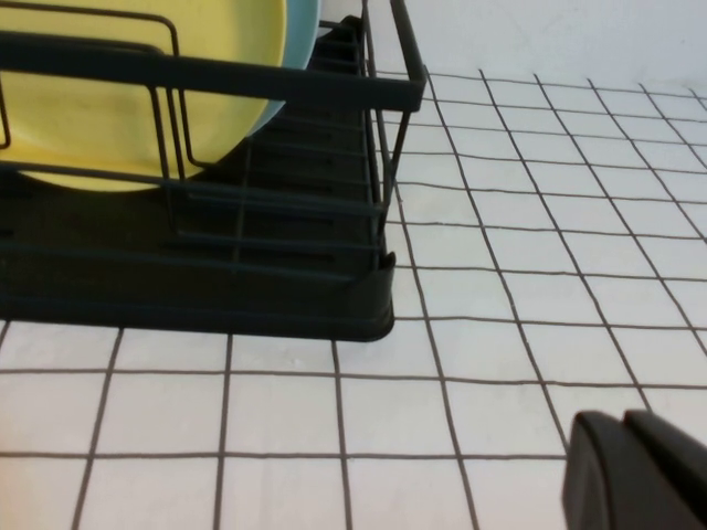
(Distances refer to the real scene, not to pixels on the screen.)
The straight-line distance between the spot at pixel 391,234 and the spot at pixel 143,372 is 15 cm.
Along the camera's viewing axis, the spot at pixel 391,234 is 35 cm out.
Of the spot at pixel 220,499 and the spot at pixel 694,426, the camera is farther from the spot at pixel 694,426.
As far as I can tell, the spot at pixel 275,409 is 26 cm from the camera.
